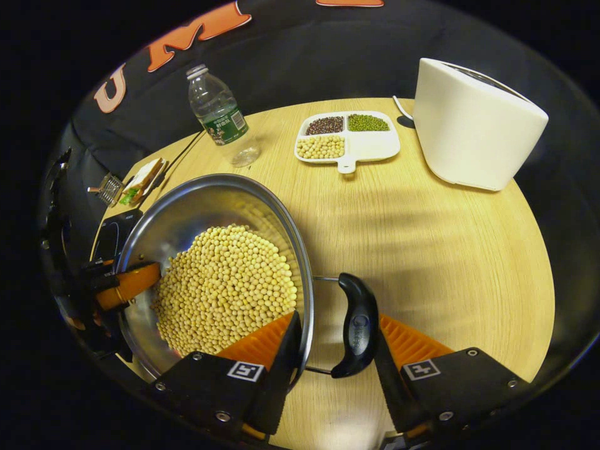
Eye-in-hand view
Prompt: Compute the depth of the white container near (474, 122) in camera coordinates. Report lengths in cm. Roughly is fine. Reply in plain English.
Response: Approximately 11cm.

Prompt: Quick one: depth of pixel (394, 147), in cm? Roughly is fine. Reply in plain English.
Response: Roughly 22cm.

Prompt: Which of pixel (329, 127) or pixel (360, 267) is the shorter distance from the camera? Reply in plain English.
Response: Pixel (360, 267) is closest.

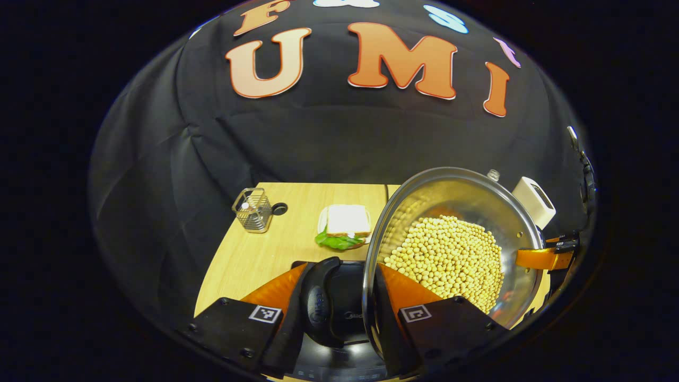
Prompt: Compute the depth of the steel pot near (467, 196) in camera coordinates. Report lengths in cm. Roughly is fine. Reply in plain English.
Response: Approximately 18cm.

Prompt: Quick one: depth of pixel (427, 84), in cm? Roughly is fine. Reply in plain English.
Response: Roughly 33cm.

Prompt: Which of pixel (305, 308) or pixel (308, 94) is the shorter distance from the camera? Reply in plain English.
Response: Pixel (305, 308) is closest.

